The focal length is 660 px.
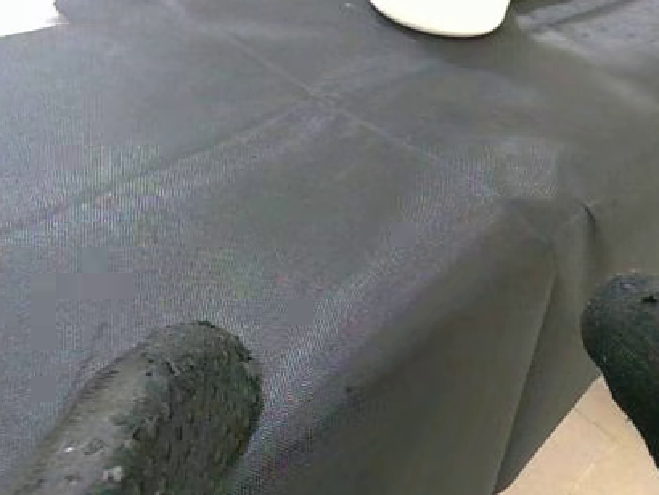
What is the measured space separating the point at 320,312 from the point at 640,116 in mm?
156

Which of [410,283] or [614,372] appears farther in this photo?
[410,283]

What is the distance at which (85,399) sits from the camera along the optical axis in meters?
0.076

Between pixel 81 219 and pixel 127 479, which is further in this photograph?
pixel 81 219

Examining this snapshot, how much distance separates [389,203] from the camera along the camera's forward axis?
0.551 feet

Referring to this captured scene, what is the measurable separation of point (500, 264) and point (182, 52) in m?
0.120

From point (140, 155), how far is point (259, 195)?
0.032 meters

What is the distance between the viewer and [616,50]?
259 millimetres

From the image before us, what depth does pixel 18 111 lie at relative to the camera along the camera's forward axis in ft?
0.562

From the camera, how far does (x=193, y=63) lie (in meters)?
0.205

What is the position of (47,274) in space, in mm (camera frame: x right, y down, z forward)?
(-55, 5, 133)

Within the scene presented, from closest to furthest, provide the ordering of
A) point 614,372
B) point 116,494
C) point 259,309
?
1. point 116,494
2. point 614,372
3. point 259,309

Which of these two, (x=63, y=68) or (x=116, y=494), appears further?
(x=63, y=68)

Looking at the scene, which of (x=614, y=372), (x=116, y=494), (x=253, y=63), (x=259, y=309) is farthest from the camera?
(x=253, y=63)

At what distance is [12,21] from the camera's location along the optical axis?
0.666ft

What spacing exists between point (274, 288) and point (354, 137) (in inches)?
2.61

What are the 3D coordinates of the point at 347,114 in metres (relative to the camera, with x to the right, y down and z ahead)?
(0.006, -0.040, 0.196)

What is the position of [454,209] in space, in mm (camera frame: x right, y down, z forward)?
(33, -10, 169)

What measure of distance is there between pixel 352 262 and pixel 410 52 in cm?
11.2

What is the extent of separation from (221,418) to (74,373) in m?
0.035

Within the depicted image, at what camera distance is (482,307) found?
0.154 m

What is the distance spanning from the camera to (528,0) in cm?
28.2

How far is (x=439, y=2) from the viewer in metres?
0.248
